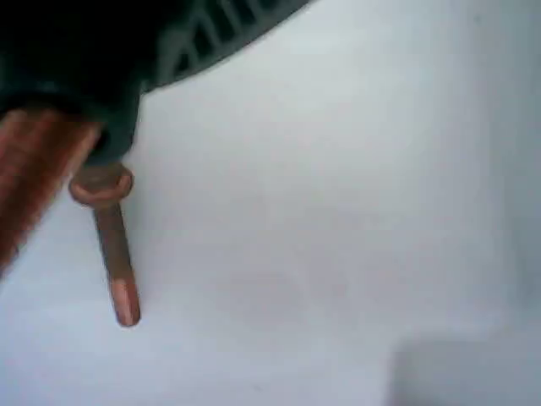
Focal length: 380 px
The camera sees the surface at (274, 364) at a depth of 22.7 centimetres.
The surface at (238, 388) is at a depth of 22.1 centimetres.
The z-distance from the camera to the surface at (279, 366) is 22.7 centimetres.
Between the surface at (279, 366) and the surface at (274, 364), the distance is 0.3 centimetres.
Along the camera's viewing axis, the surface at (288, 375) is 22.6 centimetres out.
